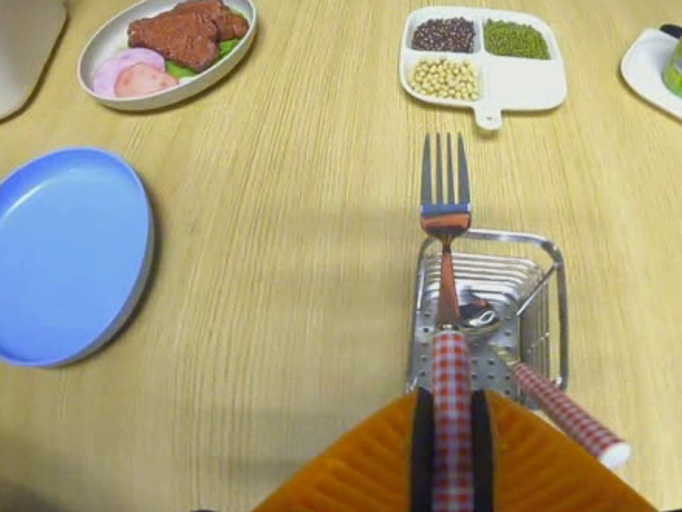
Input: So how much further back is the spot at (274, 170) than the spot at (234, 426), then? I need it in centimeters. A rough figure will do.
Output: Approx. 9 cm
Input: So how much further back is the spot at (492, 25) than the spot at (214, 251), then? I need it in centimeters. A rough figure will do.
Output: Approx. 8 cm
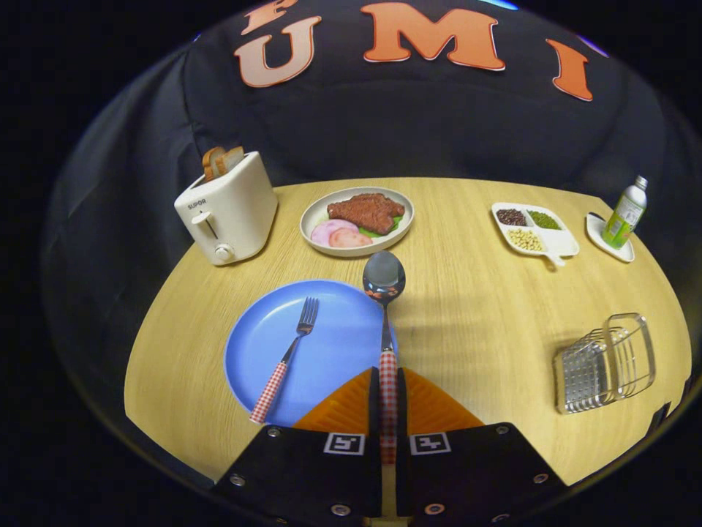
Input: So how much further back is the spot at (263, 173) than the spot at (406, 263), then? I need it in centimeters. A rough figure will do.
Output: Approx. 11 cm
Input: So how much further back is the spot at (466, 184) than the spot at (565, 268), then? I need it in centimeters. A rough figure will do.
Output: Approx. 25 cm
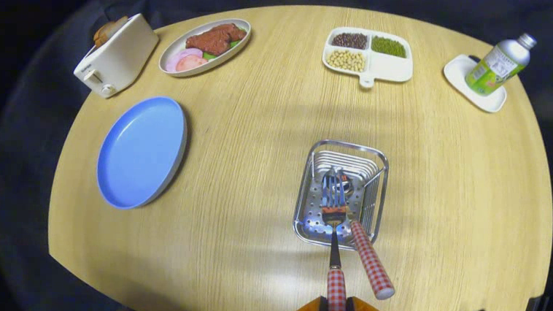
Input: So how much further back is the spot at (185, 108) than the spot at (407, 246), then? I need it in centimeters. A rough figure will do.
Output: Approx. 16 cm
